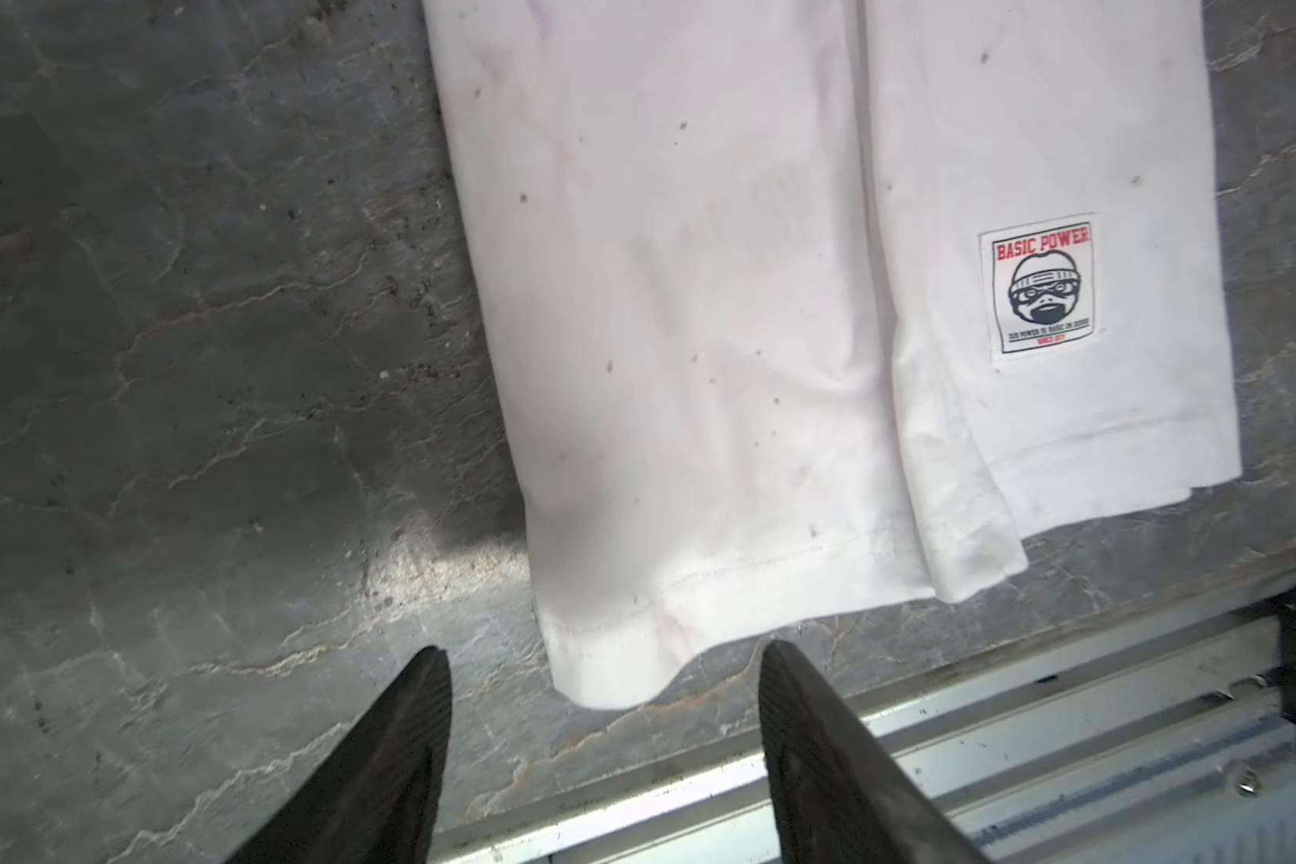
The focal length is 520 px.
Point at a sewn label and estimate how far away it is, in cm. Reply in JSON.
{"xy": [1039, 260], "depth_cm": 16.6}
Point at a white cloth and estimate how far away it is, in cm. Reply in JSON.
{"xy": [759, 137], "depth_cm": 14.7}
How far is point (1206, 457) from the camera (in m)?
0.19
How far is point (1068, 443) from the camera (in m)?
0.17
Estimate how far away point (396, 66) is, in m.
0.14
